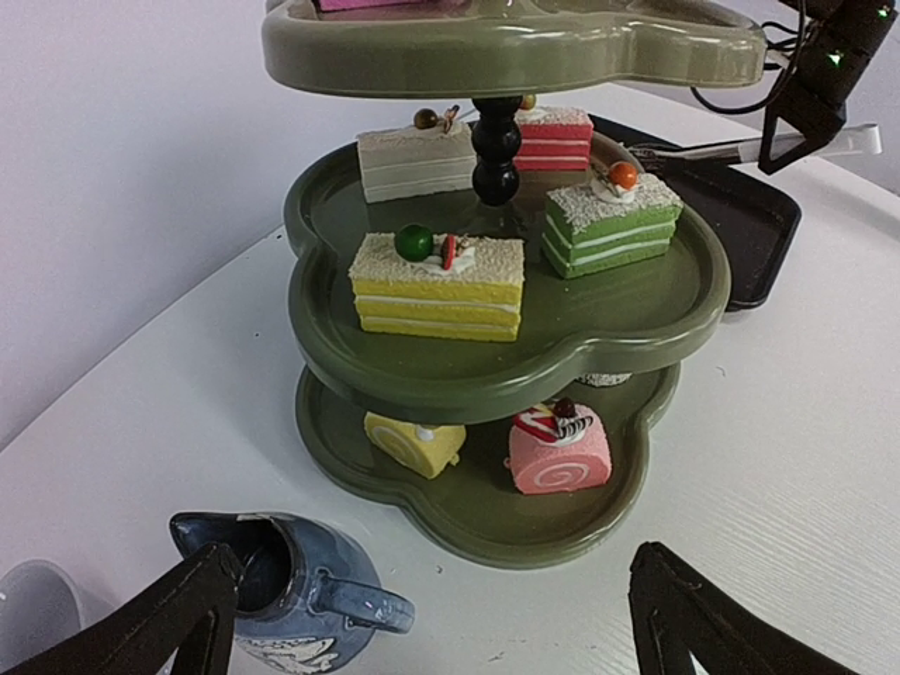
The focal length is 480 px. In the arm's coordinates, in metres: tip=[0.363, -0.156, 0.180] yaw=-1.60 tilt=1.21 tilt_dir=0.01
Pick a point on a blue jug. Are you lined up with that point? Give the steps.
Blue jug: pixel (288, 592)
Where the gripper would land if lowered vertically: (470, 651)
Error right in the image ~ -0.073 m
Error up in the image ~ 0.016 m
Image right, in the arm's axes = (cos(yaw), sin(yaw)) = (cos(-1.60), sin(-1.60)) = (-0.029, -1.000)
Image up, in the arm's axes = (-sin(yaw), cos(yaw)) = (1.000, -0.029)
Move = error right * image right + error up * image up = -0.073 * (-0.029, -1.000) + 0.016 * (1.000, -0.029) = (0.018, 0.073) m
New position = tip + move = (0.363, -0.156) + (0.018, 0.073) = (0.381, -0.083) m
Length of the move = sqrt(0.018**2 + 0.073**2) = 0.075 m
Lined up (within 0.02 m)? 0.075 >= 0.02, so no
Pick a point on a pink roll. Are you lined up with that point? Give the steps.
Pink roll: pixel (561, 447)
Where the gripper would land if lowered vertically: (470, 651)
Error right in the image ~ 0.055 m
Error up in the image ~ 0.099 m
Image right, in the arm's axes = (cos(yaw), sin(yaw)) = (cos(-1.60), sin(-1.60)) = (-0.029, -1.000)
Image up, in the arm's axes = (-sin(yaw), cos(yaw)) = (1.000, -0.029)
Move = error right * image right + error up * image up = 0.055 * (-0.029, -1.000) + 0.099 * (1.000, -0.029) = (0.097, -0.058) m
New position = tip + move = (0.363, -0.156) + (0.097, -0.058) = (0.460, -0.214) m
Length of the move = sqrt(0.097**2 + (-0.058)**2) = 0.113 m
Lined up (within 0.02 m)? 0.113 >= 0.02, so no
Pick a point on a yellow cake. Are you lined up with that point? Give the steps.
Yellow cake: pixel (438, 281)
Where the gripper would land if lowered vertically: (470, 651)
Error right in the image ~ 0.000 m
Error up in the image ~ 0.106 m
Image right, in the arm's axes = (cos(yaw), sin(yaw)) = (cos(-1.60), sin(-1.60)) = (-0.029, -1.000)
Image up, in the arm's axes = (-sin(yaw), cos(yaw)) = (1.000, -0.029)
Move = error right * image right + error up * image up = 0.000 * (-0.029, -1.000) + 0.106 * (1.000, -0.029) = (0.106, -0.003) m
New position = tip + move = (0.363, -0.156) + (0.106, -0.003) = (0.469, -0.159) m
Length of the move = sqrt(0.106**2 + (-0.003)**2) = 0.106 m
Lined up (within 0.02 m)? 0.106 >= 0.02, so no
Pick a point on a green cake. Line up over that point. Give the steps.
Green cake: pixel (615, 224)
Where the gripper would land if lowered vertically: (470, 651)
Error right in the image ~ 0.078 m
Error up in the image ~ 0.144 m
Image right, in the arm's axes = (cos(yaw), sin(yaw)) = (cos(-1.60), sin(-1.60)) = (-0.029, -1.000)
Image up, in the arm's axes = (-sin(yaw), cos(yaw)) = (1.000, -0.029)
Move = error right * image right + error up * image up = 0.078 * (-0.029, -1.000) + 0.144 * (1.000, -0.029) = (0.142, -0.082) m
New position = tip + move = (0.363, -0.156) + (0.142, -0.082) = (0.505, -0.238) m
Length of the move = sqrt(0.142**2 + (-0.082)**2) = 0.164 m
Already lined up (within 0.02 m)? 0.164 >= 0.02, so no
